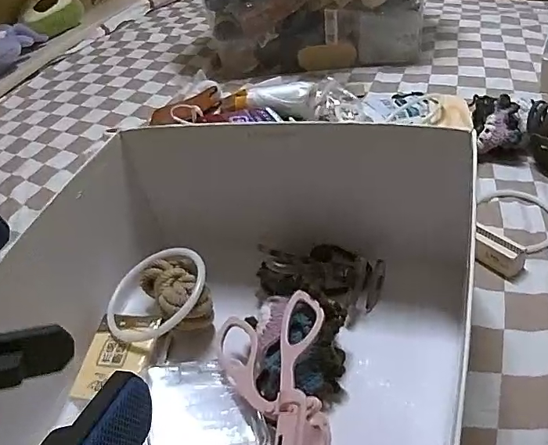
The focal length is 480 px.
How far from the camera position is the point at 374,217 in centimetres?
32.2

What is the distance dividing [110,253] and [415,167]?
0.232 m

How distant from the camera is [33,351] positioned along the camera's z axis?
5.93 inches

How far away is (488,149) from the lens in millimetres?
448

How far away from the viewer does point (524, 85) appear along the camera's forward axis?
0.587 m

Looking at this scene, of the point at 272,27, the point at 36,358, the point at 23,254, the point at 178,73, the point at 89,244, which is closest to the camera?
the point at 36,358

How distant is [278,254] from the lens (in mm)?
364

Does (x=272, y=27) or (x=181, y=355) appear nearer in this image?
(x=181, y=355)

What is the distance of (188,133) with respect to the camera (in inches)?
13.50

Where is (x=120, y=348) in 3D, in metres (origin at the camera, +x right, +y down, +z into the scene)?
(-0.106, 0.083, 0.309)

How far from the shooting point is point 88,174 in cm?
33.1

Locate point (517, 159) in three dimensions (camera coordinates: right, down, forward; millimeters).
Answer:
(247, -66, 447)

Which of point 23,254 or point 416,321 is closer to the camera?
point 23,254

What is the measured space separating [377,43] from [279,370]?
574 millimetres

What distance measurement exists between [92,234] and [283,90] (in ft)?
0.903

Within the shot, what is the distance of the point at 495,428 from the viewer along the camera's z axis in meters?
0.234

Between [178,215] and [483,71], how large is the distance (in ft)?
1.638
